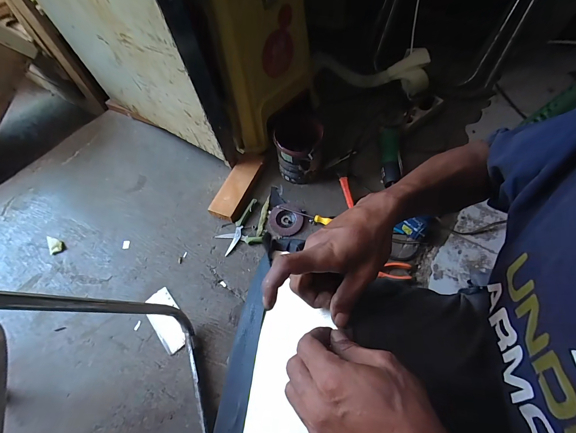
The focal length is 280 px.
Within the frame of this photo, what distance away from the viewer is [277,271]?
0.839ft

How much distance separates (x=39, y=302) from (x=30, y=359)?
43.5 centimetres

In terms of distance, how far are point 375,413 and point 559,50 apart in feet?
4.627

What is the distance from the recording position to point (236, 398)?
316mm

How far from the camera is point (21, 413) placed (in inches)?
23.20

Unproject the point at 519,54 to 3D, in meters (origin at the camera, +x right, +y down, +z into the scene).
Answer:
(0.822, -0.573, 0.983)

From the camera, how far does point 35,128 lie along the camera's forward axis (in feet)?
4.140

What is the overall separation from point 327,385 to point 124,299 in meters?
0.684

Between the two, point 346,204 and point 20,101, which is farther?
point 20,101

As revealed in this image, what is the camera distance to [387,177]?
0.808 meters

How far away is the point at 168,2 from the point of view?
0.504m

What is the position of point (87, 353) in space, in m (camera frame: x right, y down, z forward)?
(-0.470, 0.321, 0.651)

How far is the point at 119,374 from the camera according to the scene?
0.625 m

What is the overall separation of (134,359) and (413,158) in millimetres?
942

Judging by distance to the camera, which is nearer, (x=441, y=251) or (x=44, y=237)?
(x=441, y=251)

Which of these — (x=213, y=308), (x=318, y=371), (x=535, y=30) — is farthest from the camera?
(x=535, y=30)

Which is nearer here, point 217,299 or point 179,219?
point 217,299

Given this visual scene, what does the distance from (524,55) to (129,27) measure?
49.44 inches

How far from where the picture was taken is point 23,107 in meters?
1.272

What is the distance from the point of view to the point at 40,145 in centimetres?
123.0

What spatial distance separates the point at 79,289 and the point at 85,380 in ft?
0.734

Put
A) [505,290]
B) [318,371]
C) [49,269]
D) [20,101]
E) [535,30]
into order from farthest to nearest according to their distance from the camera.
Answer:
[20,101], [535,30], [49,269], [505,290], [318,371]

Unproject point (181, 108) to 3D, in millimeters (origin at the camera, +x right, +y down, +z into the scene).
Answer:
(-286, -290, 748)
